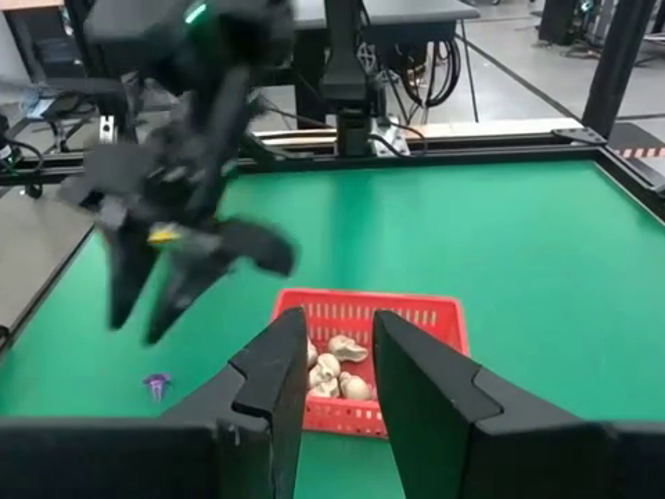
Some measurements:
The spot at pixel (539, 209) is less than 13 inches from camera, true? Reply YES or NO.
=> NO
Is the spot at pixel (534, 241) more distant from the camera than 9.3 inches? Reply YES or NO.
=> YES
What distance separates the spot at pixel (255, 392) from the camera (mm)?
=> about 64 millimeters
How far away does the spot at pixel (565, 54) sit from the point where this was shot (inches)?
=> about 157.7 inches
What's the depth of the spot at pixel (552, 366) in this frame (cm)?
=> about 39.4 centimeters
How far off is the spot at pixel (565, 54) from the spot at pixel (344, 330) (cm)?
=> about 447.3 centimeters
